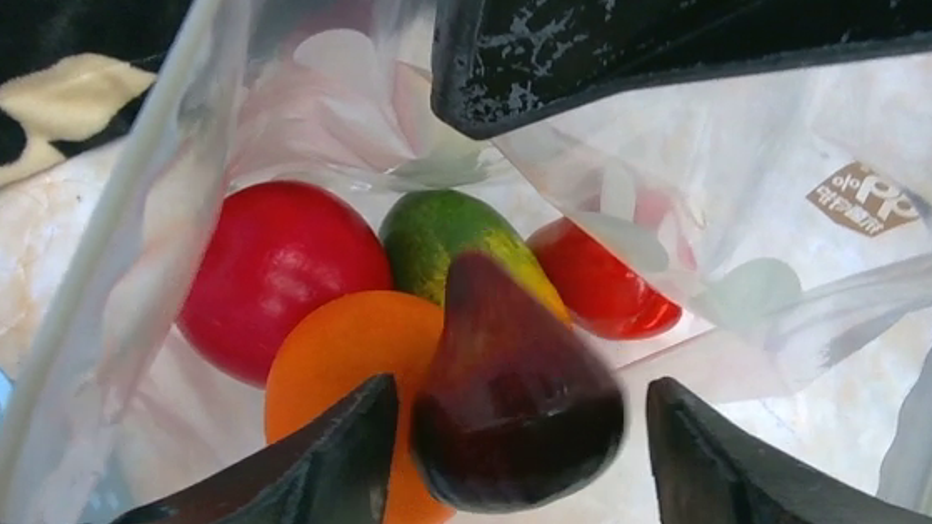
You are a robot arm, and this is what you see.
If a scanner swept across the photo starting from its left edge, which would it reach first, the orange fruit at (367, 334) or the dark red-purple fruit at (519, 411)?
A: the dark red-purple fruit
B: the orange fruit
B
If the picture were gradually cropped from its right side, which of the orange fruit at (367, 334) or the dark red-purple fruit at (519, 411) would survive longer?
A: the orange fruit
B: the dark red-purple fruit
A
